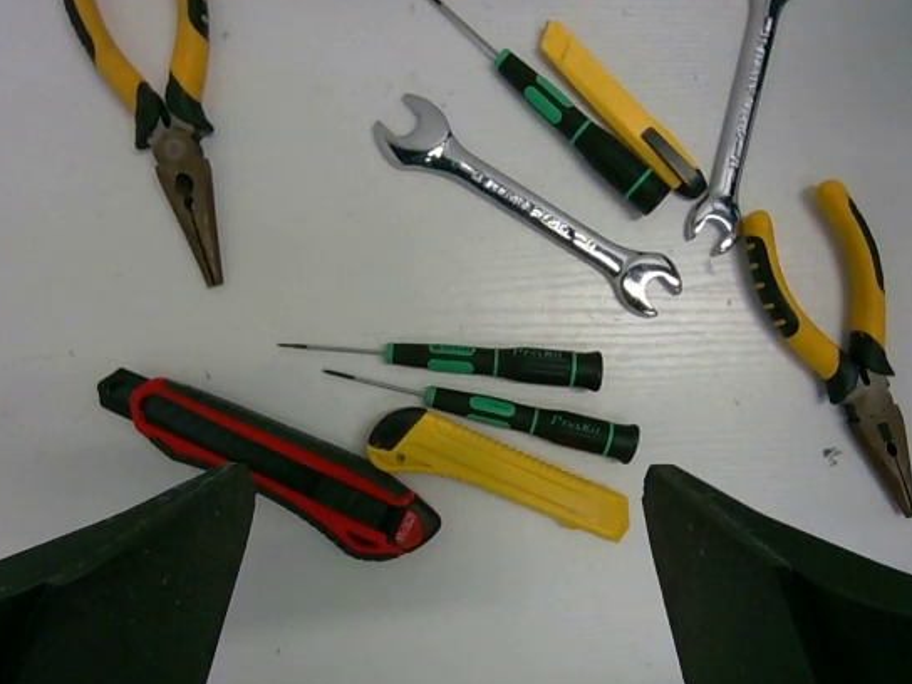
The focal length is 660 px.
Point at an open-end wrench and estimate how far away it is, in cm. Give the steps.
Location: (428, 146)
Edge pixels: (411, 132), (646, 287)
Apparent size = sqrt((646 - 411)**2 + (287 - 132)**2) = 282 px
Real size ~ 12.8 cm
Distance = focal length * real size / apparent size = 660 * 12.8 / 282 = 30.0 cm
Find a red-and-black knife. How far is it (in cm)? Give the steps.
Location: (354, 502)
Edge pixels: (114, 373), (423, 542)
Apparent size = sqrt((423 - 114)**2 + (542 - 373)**2) = 352 px
Real size ~ 15.3 cm
Distance = focal length * real size / apparent size = 660 * 15.3 / 352 = 28.7 cm
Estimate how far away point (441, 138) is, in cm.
29.2
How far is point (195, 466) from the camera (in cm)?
29.8
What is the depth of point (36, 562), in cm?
8.9
